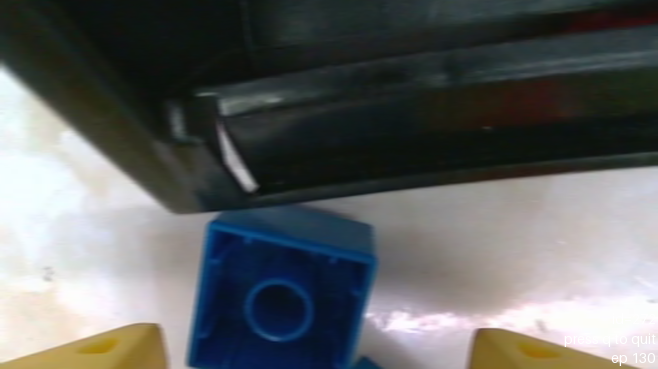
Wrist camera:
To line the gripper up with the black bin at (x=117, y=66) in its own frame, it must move 6.1 cm up.
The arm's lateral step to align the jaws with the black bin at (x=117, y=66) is 2.1 cm to the left.
